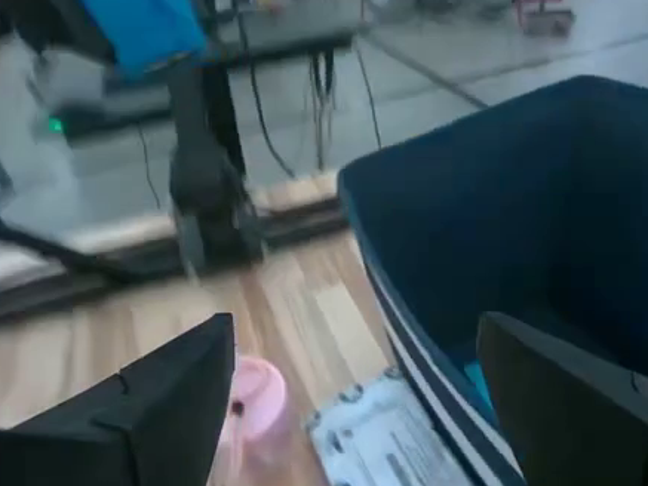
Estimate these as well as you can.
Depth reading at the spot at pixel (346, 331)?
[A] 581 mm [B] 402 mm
A
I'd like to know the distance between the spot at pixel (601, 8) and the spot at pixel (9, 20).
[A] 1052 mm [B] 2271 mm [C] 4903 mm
C
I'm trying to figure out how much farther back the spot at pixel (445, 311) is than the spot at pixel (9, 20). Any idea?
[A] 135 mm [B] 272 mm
B
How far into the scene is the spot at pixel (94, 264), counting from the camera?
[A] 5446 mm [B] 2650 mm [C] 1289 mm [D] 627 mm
D
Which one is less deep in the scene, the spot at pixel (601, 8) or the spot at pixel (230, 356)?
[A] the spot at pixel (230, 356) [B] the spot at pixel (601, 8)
A
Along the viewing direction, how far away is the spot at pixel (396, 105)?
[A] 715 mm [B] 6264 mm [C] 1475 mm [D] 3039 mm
D
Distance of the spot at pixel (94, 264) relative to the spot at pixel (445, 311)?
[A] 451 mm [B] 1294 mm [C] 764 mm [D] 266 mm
A
